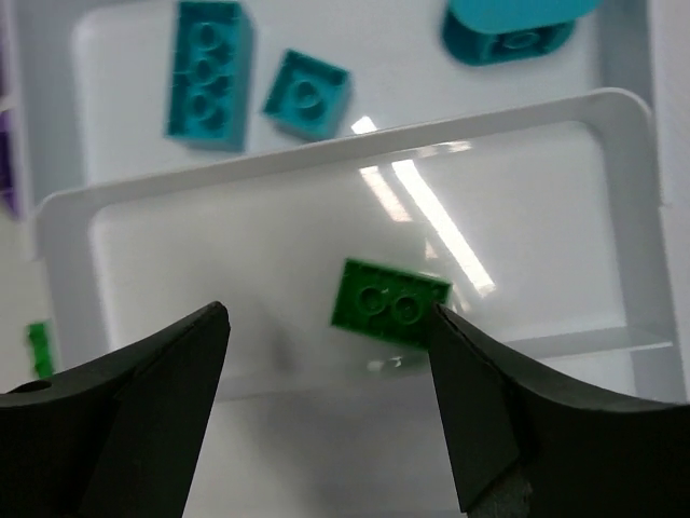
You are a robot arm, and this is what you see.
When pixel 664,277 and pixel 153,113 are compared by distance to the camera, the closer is pixel 664,277.
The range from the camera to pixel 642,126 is 0.162 meters.
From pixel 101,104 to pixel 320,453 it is 0.215 meters.
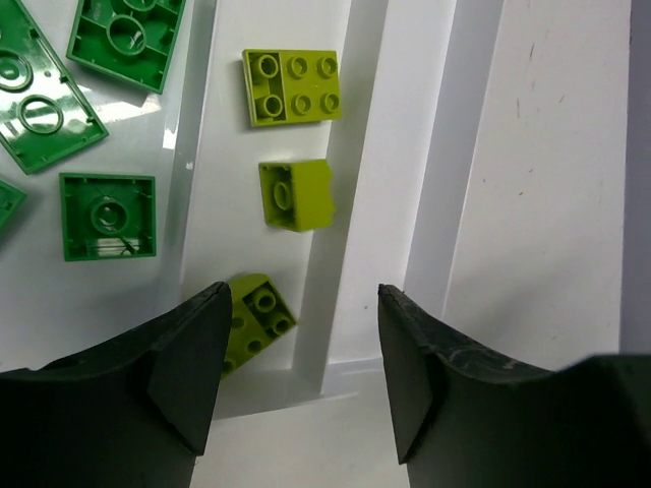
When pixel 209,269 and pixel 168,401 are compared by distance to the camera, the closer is pixel 168,401.
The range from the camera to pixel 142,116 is 0.166 meters.
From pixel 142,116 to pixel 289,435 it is 0.197 meters.
